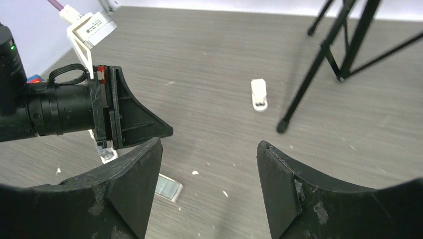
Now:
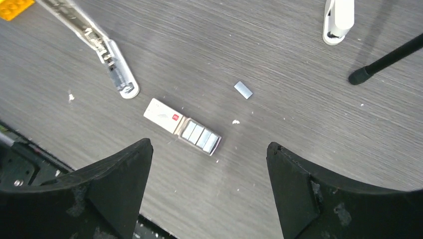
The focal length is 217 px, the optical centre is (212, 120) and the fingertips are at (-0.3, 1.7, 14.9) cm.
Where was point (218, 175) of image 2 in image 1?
[180, 222]
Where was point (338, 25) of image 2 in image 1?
[256, 94]
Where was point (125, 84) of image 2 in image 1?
[107, 152]
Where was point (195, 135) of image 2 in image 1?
[160, 186]
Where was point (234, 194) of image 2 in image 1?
out of view
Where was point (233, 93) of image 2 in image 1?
[192, 151]
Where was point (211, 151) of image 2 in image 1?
[174, 197]
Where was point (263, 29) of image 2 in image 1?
[213, 108]
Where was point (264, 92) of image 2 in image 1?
[216, 148]
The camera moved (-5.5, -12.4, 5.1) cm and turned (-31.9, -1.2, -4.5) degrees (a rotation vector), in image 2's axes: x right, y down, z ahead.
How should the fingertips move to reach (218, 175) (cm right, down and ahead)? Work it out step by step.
In image 1: (180, 222)
Lens distortion: small
Corrected for the turn = (180, 222) rotated by (31.9, 1.2, 4.5) degrees = (185, 92)
Parallax in y = 92 − 175 = -83 px
Pixels from centre = 92 − 120 = -28 px
Depth = (focal length × move down − pixels from centre × move ahead) / parallax = (217 × (-12.4) − (-28) × 5.1) / (-83) = (-2690.8 − (-142.8)) / (-83) = -2548 / (-83) = 30.7 cm
Right of the camera = (x − centre x) × depth / focal length = (218 − 212) × 30.7 / 217 = 0.8 cm
Down from the camera = (y − centre y) × depth / focal length = (175 − 120) × 30.7 / 217 = 7.8 cm
From the fingertips = (right, down, depth) − fingertips = (0.8, 7.8, 30.7) − (-0.3, 1.7, 14.9) = (1.1, 6.1, 15.8) cm
Is that point where the fingertips would close? no
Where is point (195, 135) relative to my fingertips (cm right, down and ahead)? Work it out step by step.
In image 1: (160, 186)
Lens distortion: small
Corrected for the turn = (160, 186) rotated by (31.9, 1.2, 4.5) degrees = (165, 58)
Parallax in y = 58 − 135 = -77 px
Pixels from centre = 58 − 120 = -62 px
Depth = (focal length × move down − pixels from centre × move ahead) / parallax = (217 × (-12.4) − (-62) × 5.1) / (-77) = (-2690.8 − (-316.2)) / (-77) = -2374.6 / (-77) = 30.8 cm
Right of the camera = (x − centre x) × depth / focal length = (195 − 212) × 30.8 / 217 = -2.4 cm
Down from the camera = (y − centre y) × depth / focal length = (135 − 120) × 30.8 / 217 = 2.1 cm
From the fingertips = (right, down, depth) − fingertips = (-2.4, 2.1, 30.8) − (-0.3, 1.7, 14.9) = (-2.1, 0.4, 15.9) cm
Is that point where the fingertips would close? no
